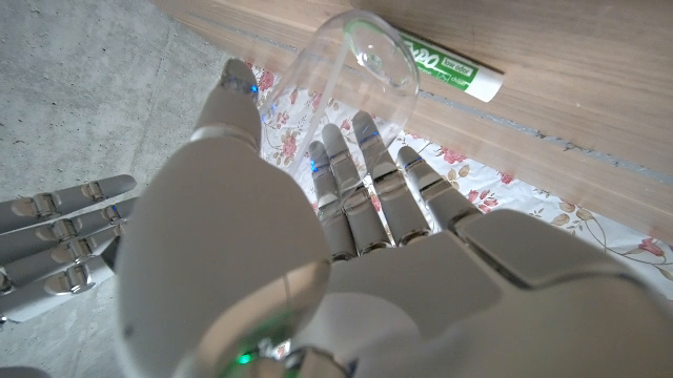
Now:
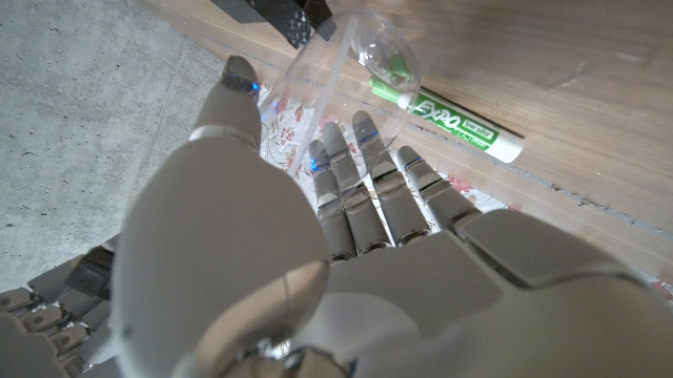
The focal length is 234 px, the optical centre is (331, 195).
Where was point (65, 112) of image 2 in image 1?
[53, 99]
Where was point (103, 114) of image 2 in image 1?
[93, 101]
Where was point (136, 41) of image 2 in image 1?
[121, 23]
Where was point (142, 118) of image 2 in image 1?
[133, 104]
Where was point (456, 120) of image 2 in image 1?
[435, 59]
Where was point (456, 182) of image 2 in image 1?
[450, 152]
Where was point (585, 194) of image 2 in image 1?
[570, 138]
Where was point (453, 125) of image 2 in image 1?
[432, 65]
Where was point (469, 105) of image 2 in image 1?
[447, 41]
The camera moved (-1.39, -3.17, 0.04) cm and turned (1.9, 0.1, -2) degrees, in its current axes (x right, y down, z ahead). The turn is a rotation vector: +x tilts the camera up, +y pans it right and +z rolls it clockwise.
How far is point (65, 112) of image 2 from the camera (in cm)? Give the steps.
In image 1: (53, 99)
Lens distortion: small, but non-square pixels can throw off triangulation
Estimated depth: about 55.8 cm
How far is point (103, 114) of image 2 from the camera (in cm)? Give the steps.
In image 1: (93, 101)
Lens distortion: small, but non-square pixels can throw off triangulation
Estimated depth: about 61.0 cm
